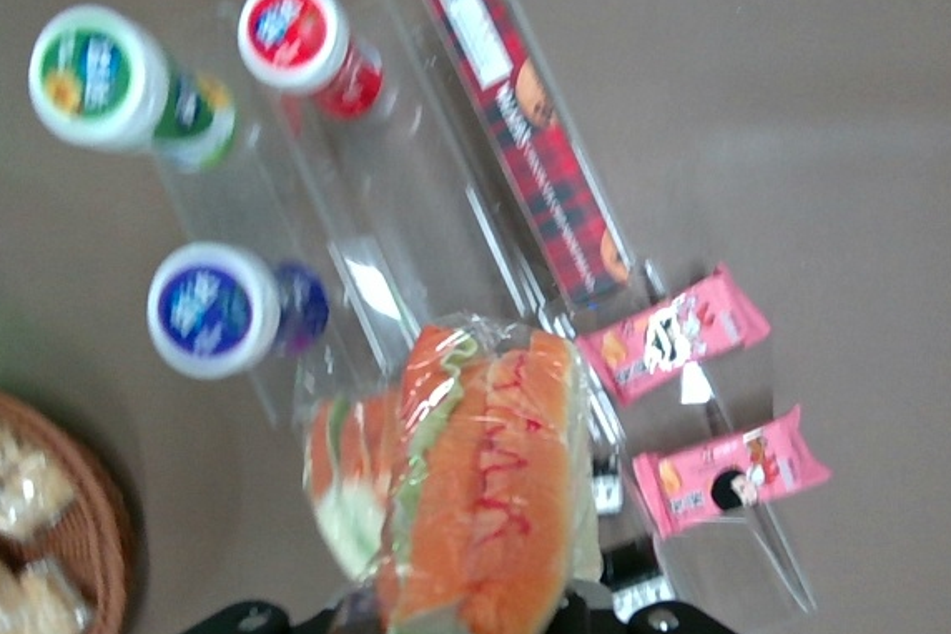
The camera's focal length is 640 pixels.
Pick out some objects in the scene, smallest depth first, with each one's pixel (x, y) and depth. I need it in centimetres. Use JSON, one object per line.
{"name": "pink snack packet", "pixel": [695, 485], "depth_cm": 43.3}
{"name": "pink snack packet", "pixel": [632, 356], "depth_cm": 43.3}

